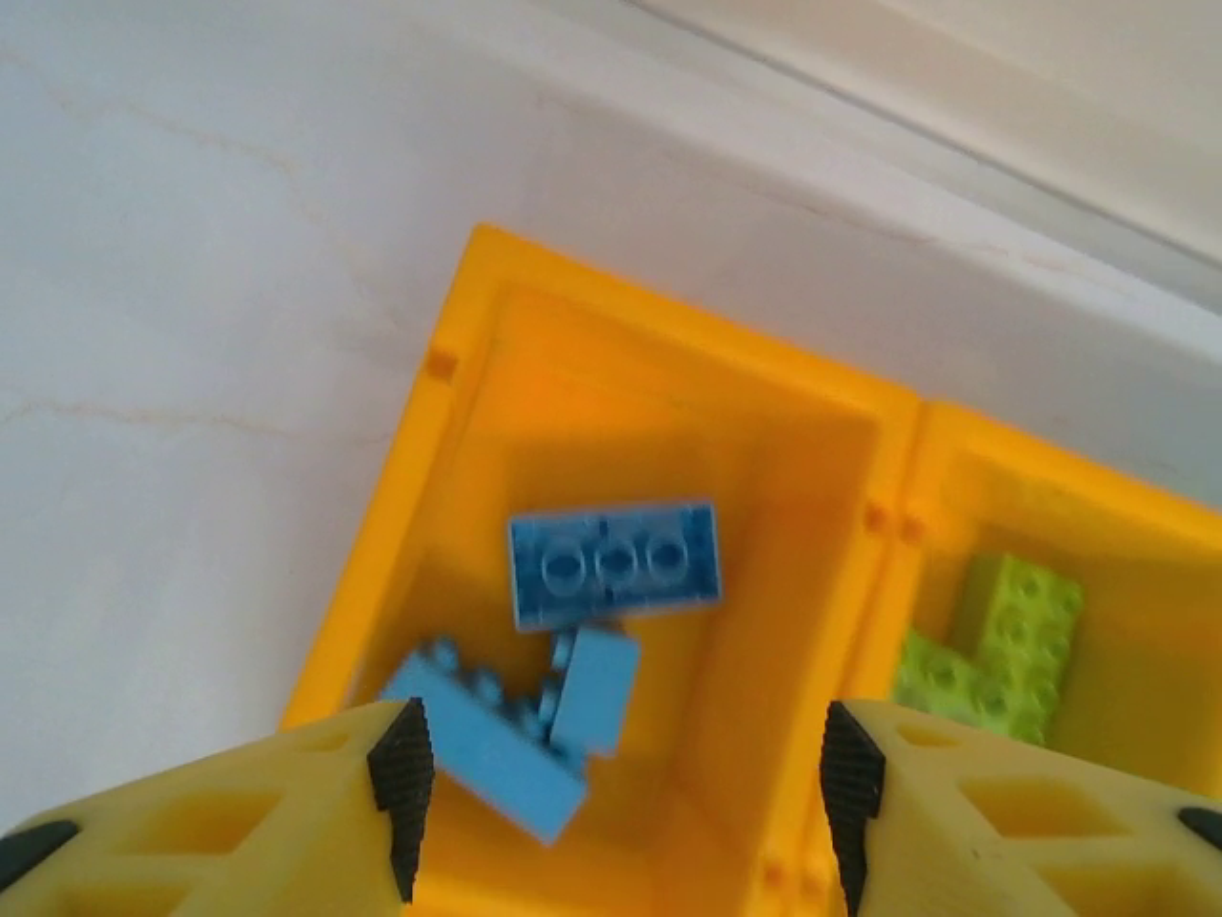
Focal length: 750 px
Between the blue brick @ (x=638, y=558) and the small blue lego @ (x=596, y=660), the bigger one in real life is the blue brick.
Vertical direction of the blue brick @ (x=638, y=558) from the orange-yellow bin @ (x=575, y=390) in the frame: down
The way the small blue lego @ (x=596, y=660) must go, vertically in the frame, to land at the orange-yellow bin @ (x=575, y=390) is up.
